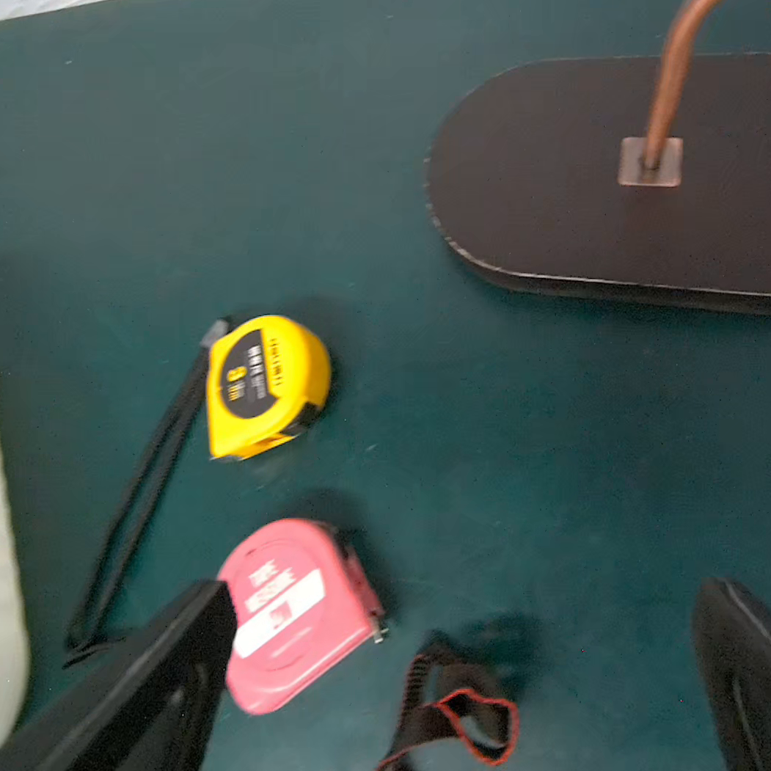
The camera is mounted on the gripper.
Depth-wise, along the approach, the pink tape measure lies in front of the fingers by 7.2 centimeters.
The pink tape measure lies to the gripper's left.
